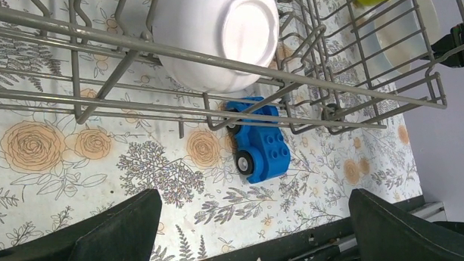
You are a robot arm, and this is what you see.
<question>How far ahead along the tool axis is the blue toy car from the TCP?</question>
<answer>137 millimetres</answer>
